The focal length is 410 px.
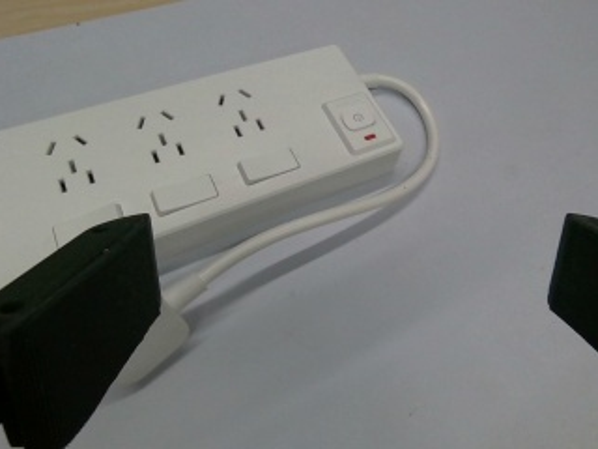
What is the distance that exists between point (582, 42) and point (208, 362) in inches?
14.18

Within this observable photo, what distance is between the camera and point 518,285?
8.45 inches

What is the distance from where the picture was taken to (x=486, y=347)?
0.655 ft

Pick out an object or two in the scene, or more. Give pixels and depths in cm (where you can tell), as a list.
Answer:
- pale plug stub [169, 328]: 17.4 cm
- switch [357, 122]: 22.1 cm
- white cord [303, 223]

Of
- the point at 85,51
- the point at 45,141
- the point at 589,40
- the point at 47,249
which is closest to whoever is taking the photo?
the point at 47,249

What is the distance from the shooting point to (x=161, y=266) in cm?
20.1

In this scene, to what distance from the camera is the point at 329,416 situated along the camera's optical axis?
7.16 inches

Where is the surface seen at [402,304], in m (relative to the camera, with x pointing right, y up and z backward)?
(0.054, -0.041, -0.206)

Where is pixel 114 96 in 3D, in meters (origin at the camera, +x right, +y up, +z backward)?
(-0.111, 0.077, -0.250)

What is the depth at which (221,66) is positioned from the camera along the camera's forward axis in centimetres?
26.7

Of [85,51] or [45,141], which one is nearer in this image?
[45,141]

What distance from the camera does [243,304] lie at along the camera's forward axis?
0.660 feet

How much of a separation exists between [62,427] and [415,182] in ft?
0.654

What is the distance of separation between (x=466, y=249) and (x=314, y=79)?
13.1 centimetres

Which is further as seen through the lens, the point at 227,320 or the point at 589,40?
the point at 589,40

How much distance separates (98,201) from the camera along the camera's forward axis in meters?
0.193

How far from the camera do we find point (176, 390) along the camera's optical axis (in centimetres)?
18.3

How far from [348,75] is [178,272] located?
0.147m
